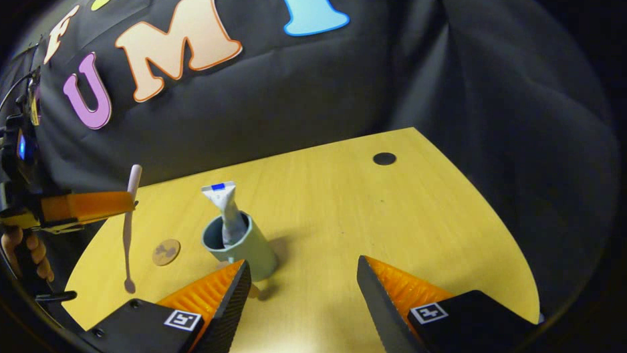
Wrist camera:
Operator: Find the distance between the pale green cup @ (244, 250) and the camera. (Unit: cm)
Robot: Roughly 23.8cm
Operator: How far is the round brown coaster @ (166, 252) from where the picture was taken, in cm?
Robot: Roughly 36.5cm
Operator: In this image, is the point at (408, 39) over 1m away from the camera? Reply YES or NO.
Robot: NO
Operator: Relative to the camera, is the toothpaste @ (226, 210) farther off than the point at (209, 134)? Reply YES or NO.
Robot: NO
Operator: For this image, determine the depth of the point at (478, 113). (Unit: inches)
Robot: Roughly 19.6in
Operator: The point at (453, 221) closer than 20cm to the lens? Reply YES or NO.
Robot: NO
